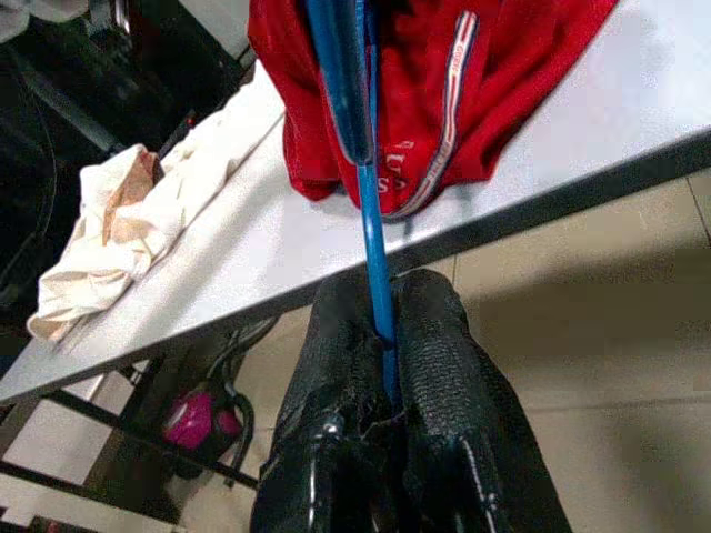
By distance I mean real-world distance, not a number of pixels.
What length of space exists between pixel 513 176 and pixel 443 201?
33mm

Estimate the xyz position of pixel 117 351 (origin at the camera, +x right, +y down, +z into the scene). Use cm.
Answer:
(-22.7, 8.7, 42.4)

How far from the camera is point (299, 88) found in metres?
0.236

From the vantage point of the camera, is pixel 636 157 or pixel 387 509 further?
pixel 636 157

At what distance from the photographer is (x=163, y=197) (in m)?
0.558

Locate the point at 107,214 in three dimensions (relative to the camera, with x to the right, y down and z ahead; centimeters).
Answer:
(-34.9, -6.3, 62.6)

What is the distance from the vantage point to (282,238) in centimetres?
29.7

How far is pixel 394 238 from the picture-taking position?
215 mm

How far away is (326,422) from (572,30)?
0.217 metres

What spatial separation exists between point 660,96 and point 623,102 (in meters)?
0.012

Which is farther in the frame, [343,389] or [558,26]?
[558,26]

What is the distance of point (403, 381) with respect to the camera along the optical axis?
0.064 metres

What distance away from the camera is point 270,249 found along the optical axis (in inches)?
11.81

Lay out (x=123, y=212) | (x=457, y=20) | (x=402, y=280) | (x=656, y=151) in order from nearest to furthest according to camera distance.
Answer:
(x=402, y=280) → (x=656, y=151) → (x=457, y=20) → (x=123, y=212)

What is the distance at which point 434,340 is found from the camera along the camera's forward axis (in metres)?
0.066

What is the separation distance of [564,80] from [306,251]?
15.8 centimetres

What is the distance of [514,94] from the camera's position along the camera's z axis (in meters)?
0.198

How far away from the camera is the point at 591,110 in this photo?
0.183 m

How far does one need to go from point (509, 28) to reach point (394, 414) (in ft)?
0.611

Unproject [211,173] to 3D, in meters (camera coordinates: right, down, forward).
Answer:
(-0.173, -0.103, 0.535)

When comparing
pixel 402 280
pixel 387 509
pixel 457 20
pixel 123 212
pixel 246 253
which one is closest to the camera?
pixel 387 509

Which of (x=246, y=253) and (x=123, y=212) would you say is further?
(x=123, y=212)

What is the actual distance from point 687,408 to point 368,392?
2.828 feet
